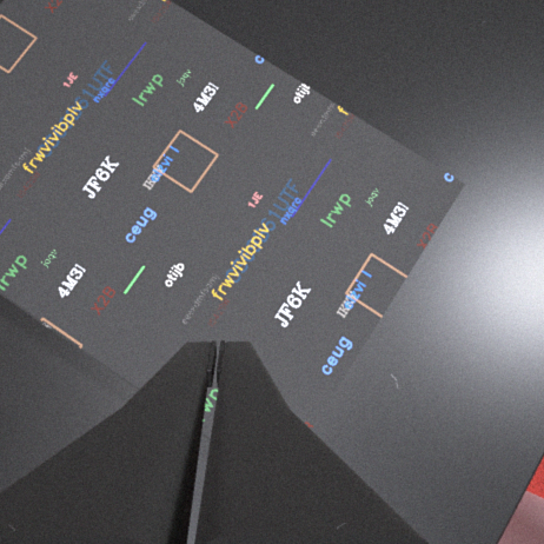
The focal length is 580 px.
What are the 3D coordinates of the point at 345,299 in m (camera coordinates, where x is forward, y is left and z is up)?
(0.251, -0.032, -0.012)

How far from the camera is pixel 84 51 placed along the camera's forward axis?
0.866 ft

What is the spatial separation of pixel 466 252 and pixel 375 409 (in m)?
0.085

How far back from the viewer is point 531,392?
0.266 meters

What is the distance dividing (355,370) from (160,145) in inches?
5.30

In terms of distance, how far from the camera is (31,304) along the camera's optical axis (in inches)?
9.64

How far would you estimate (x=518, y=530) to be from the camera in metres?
0.631

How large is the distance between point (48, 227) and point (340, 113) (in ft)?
0.462

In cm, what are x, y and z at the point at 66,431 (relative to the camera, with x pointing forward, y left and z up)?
(25.4, 9.1, -7.1)

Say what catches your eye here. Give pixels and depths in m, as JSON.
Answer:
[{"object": "book", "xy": [166, 185], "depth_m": 0.256}]

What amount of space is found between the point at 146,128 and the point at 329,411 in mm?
152

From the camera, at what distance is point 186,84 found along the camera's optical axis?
0.264 metres

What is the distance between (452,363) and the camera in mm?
266

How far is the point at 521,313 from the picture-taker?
0.890 ft

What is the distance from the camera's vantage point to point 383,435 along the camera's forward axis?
10.23 inches
